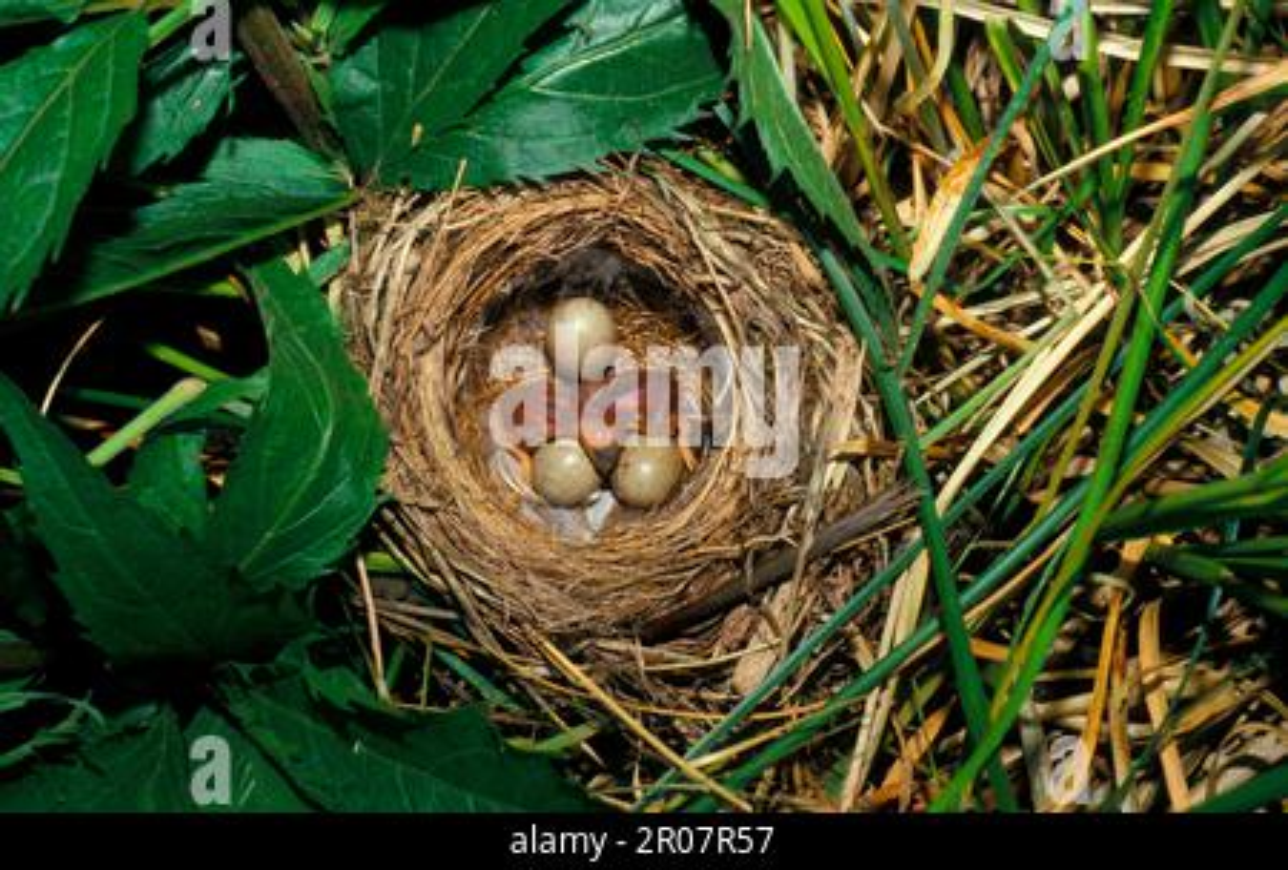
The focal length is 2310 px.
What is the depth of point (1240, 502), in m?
0.46
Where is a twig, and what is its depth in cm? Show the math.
Position in the image: (782, 565)
Edge pixels: (642, 639), (914, 496)
Apparent span = √((914 - 642)² + (639 - 496)²) = 307 px
Actual span ≈ 6.7 cm
Depth = focal length · actual span / apparent span = 2310 · 6.7 / 307 = 50.4 cm
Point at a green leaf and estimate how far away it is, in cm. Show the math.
Position in the image: (393, 756)
Edge pixels: (233, 716), (585, 802)
Apparent span = √((585 - 233)² + (802 - 716)²) = 362 px
Actual span ≈ 7.4 cm
Depth = focal length · actual span / apparent span = 2310 · 7.4 / 362 = 47.2 cm
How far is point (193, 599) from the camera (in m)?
0.47
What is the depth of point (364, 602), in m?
0.52
